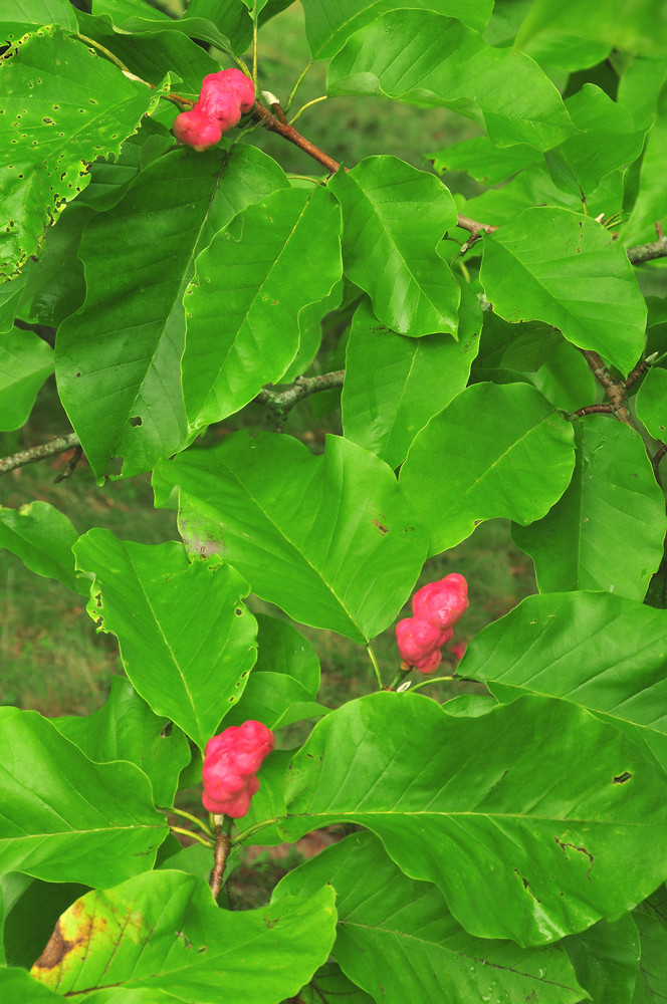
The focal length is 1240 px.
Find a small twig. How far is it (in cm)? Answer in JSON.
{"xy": [297, 394], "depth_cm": 85.3}
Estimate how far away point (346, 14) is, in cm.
69.9
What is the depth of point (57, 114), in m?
0.59
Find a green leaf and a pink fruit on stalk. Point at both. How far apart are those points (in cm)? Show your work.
Green leaf: pixel (146, 301), depth ~ 63.5 cm
Pink fruit on stalk: pixel (234, 767), depth ~ 54.4 cm
Difference across the image ~ 22.5 cm
Depth difference = 63.5 - 54.4 = 9.1 cm
Straight-line distance = sqrt(difference across the image**2 + depth difference**2) = sqrt(22.5**2 + 9.1**2) = 24.3 cm
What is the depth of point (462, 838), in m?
0.53
